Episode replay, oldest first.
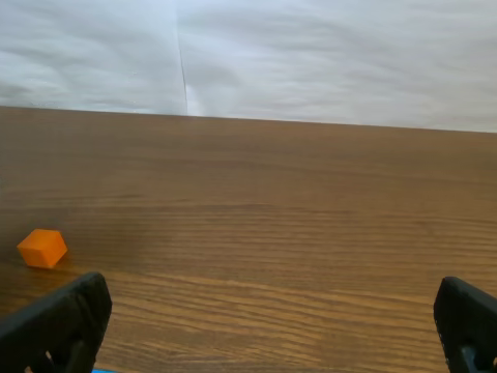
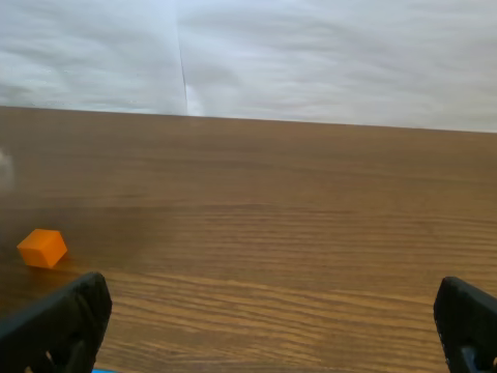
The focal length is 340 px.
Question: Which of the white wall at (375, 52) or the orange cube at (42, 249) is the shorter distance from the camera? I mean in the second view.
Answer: It's the orange cube.

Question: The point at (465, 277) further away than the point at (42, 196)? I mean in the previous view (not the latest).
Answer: no

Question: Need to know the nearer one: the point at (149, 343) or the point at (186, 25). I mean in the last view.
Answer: Going with the point at (149, 343).

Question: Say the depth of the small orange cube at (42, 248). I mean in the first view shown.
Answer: Roughly 0.333 metres from the viewpoint.

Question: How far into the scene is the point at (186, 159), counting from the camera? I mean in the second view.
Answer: The camera is 0.524 metres from the point at (186, 159).

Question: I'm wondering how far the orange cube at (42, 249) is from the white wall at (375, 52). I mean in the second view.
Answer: The distance is about 0.535 metres.

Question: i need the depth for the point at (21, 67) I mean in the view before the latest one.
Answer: Roughly 0.670 metres from the viewpoint.

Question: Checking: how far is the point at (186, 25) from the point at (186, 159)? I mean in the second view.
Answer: Estimated: 0.232 metres.

